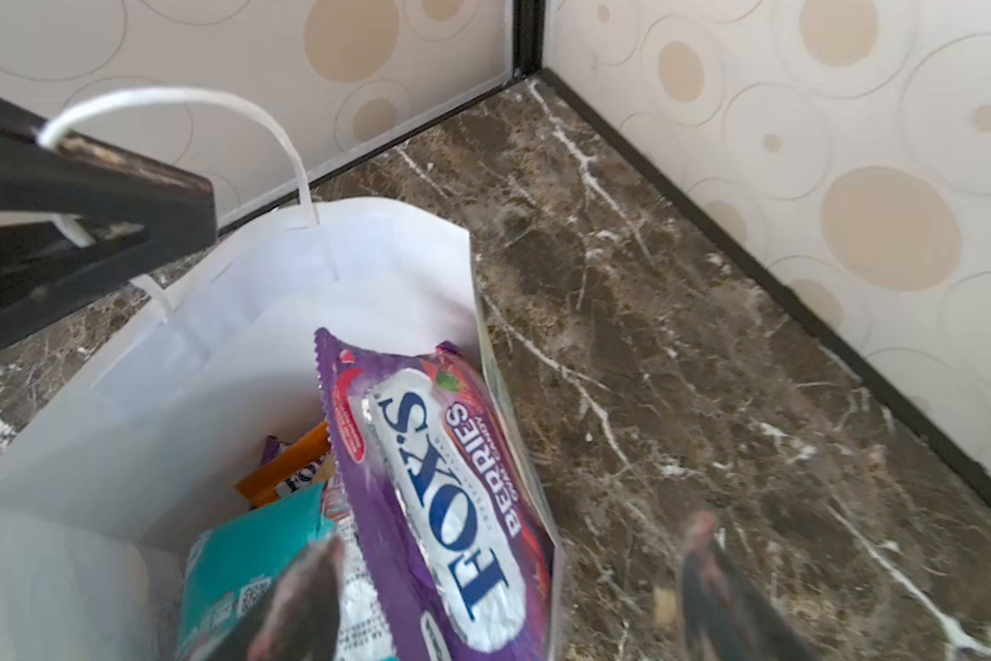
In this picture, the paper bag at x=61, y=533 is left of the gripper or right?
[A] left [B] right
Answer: [A] left
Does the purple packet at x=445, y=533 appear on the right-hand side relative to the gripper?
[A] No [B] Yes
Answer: [A] No
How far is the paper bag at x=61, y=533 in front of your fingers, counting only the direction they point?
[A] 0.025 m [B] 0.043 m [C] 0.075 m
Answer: [C] 0.075 m
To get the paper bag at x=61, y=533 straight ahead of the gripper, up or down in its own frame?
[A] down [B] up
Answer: [A] down
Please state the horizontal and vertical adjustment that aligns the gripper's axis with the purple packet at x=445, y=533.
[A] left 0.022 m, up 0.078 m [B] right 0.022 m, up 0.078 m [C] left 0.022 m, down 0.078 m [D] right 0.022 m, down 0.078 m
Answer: [C] left 0.022 m, down 0.078 m
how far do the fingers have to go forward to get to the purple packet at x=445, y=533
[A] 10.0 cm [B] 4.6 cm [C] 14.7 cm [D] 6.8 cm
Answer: [D] 6.8 cm
